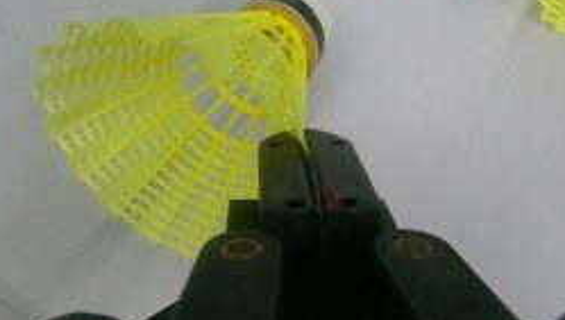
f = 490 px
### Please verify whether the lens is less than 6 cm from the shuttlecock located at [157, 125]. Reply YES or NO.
NO.

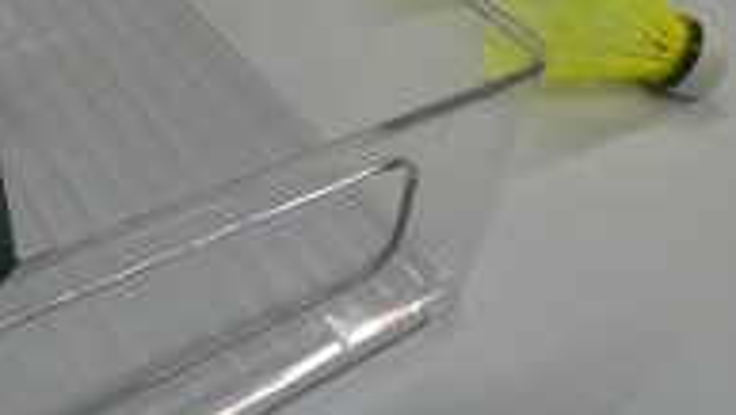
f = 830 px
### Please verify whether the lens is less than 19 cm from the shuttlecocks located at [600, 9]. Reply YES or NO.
NO.

